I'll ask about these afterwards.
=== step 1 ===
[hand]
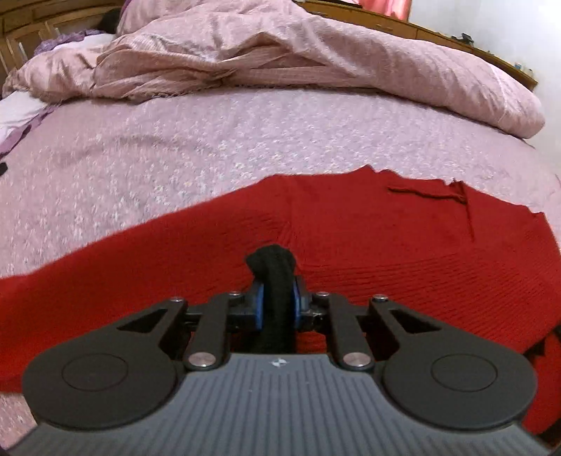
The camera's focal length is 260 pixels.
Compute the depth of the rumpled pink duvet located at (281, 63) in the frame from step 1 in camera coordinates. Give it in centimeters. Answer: It's about 47.0 cm away.
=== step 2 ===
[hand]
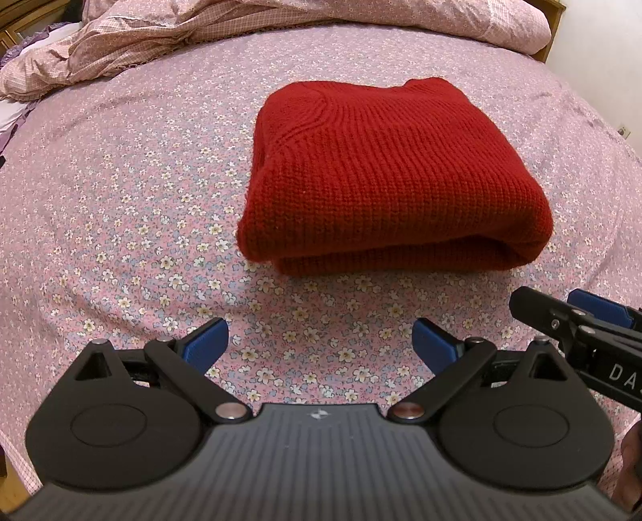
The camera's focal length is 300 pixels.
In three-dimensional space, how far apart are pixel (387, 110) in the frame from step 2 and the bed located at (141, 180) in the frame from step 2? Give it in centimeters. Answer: Roughly 24.7 cm in a straight line.
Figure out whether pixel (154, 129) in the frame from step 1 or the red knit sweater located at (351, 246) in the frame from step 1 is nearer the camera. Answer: The red knit sweater located at (351, 246) in the frame from step 1 is nearer.
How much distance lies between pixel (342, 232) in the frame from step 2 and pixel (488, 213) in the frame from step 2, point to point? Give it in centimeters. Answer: About 8.5 cm.
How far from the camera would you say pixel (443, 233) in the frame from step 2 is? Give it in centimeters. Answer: Roughly 15.6 cm.
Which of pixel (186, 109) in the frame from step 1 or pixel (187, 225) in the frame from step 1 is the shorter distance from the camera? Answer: It's pixel (187, 225) in the frame from step 1.
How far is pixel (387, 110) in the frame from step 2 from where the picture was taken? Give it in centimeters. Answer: It's roughly 20.0 cm from the lens.
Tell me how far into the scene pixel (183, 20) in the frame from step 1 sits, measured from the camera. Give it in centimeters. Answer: The camera is 45.6 cm from pixel (183, 20) in the frame from step 1.
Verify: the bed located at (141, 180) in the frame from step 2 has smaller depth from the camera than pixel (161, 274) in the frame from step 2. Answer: Nope
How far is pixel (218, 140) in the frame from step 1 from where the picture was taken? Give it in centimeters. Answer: I'd estimate 33.5 cm.
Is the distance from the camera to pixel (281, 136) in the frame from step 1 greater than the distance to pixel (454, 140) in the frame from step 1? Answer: Nope
